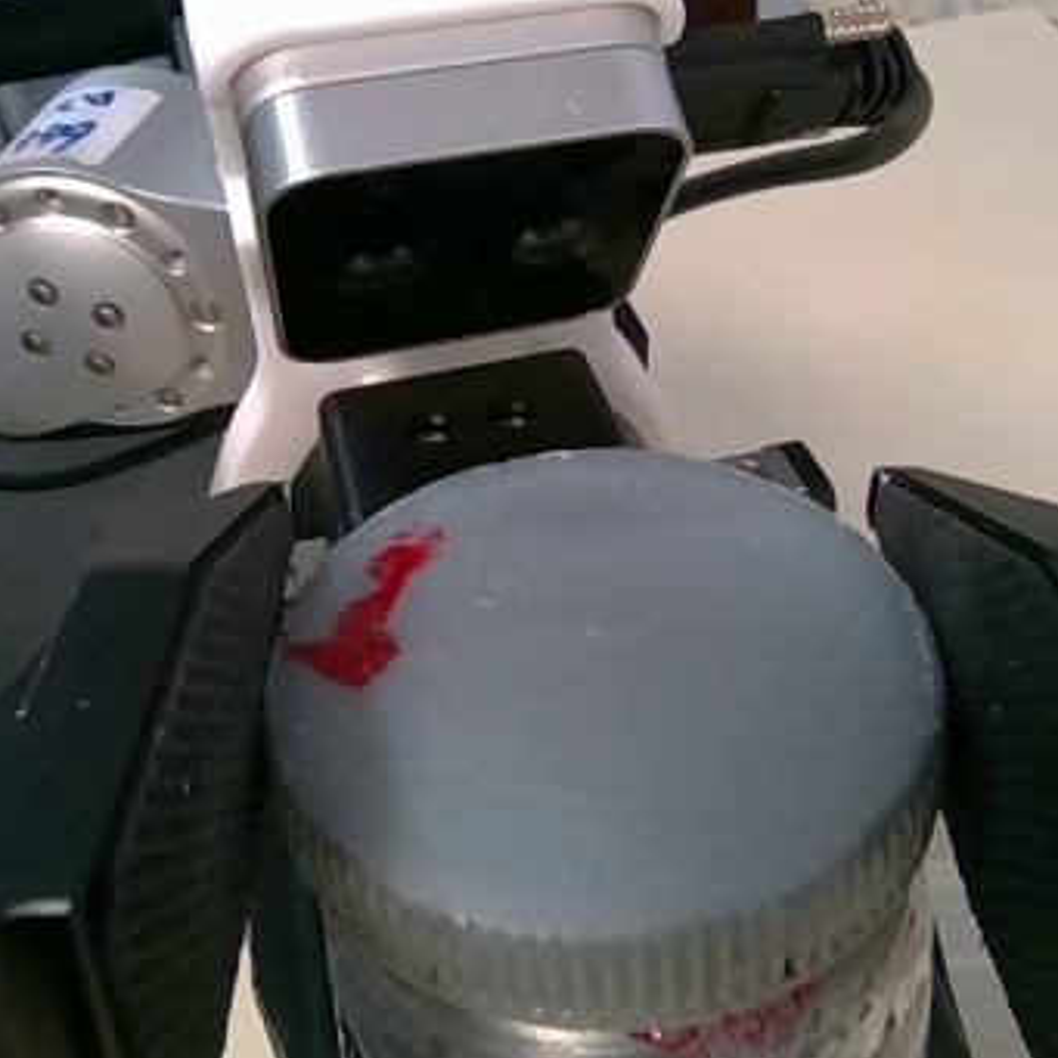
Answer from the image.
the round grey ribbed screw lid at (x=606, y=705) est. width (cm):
4.4
